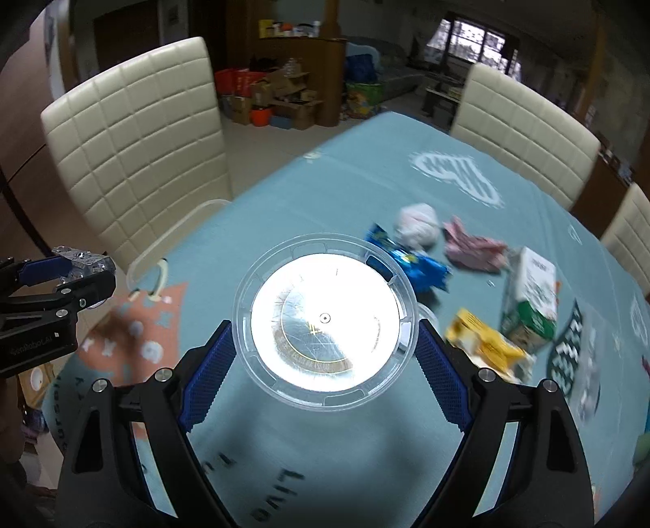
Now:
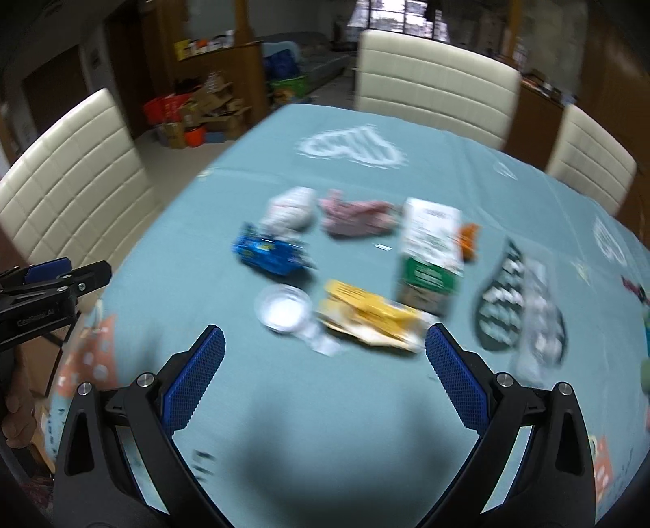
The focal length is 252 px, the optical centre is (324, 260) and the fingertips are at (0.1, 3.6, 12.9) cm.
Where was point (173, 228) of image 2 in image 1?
[274, 204]
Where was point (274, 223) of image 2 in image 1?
[411, 236]
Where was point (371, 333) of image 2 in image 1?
[482, 364]
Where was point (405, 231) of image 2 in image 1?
[521, 276]
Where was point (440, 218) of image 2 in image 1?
[543, 270]
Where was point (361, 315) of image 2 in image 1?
[483, 346]
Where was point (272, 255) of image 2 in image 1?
[412, 268]
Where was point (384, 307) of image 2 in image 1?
[501, 342]
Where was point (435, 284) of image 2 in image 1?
[541, 331]
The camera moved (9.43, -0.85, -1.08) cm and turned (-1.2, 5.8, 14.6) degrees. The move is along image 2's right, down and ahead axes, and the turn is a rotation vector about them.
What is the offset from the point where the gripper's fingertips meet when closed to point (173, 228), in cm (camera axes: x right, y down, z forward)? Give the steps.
Same point in image 1: (274, 204)
Lens distortion: too large to triangulate
Estimated depth ≈ 27.1 cm
Right of the camera ≈ -18.8 cm
Down from the camera ≈ -4.0 cm
From the fingertips = (right, down, depth) - fingertips = (-18.8, -4.0, 27.1) - (0.1, 3.6, 12.9) = (-18.9, -7.6, 14.2) cm
Between the fingers? no
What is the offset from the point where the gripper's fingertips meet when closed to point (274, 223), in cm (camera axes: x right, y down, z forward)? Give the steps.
Same point in image 1: (411, 236)
Lens distortion: small
With the camera's turn undone = (411, 236) rotated by (1.2, -5.8, -14.6) degrees = (375, 214)
Shift in x = 375 - 274 = 101 px
Pixels from centre = 375 - 324 = 51 px
Depth = (focal length · move right - pixels from centre · move ahead) / shift = (252 · 9.43 - 51 · (-1.08)) / 101 = (2376.36 - (-55.08)) / 101 = 2431.44 / 101 = 24.1 cm
Right of the camera = (x - centre x) · depth / focal length = (274 - 324) · 24.1 / 252 = -4.8 cm
Down from the camera = (y - centre y) · depth / focal length = (223 - 260) · 24.1 / 252 = -3.5 cm
From the fingertips = (right, down, depth) - fingertips = (-4.8, -3.5, 24.1) - (0.1, 3.6, 12.9) = (-4.9, -7.1, 11.2) cm
Between the fingers? no
